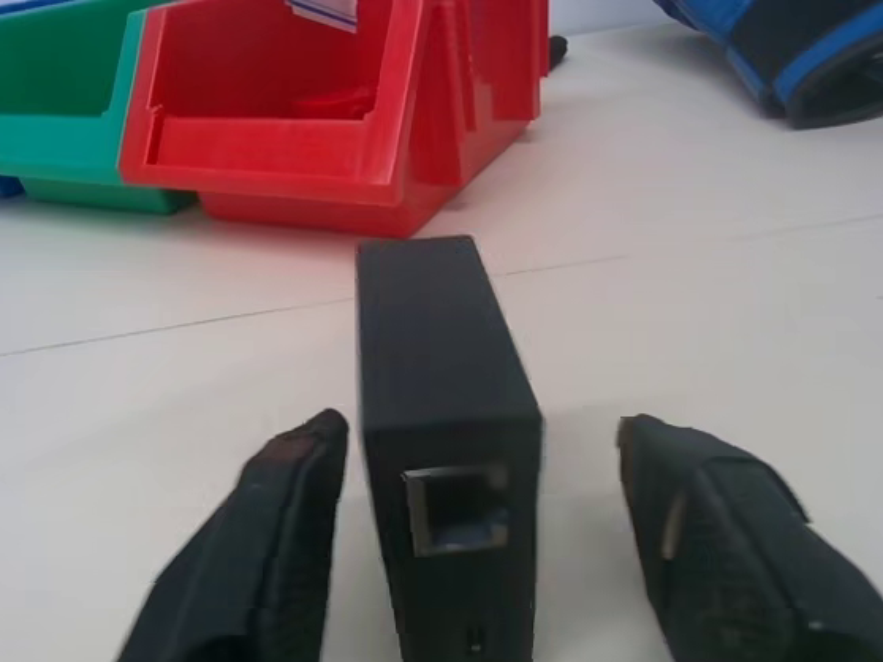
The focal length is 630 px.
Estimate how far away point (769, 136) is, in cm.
27.1
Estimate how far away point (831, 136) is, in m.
0.264
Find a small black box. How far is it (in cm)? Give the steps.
Pixel: (447, 398)
Edge pixels: (367, 474), (542, 455)
Size in pixels = √((542 - 367)² + (474 - 455)²) = 176 px
Actual size ≈ 2.1 cm
Distance from the camera = focal length · actual size / size in pixels = 630 · 2.1 / 176 = 7.5 cm
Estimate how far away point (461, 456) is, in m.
0.074
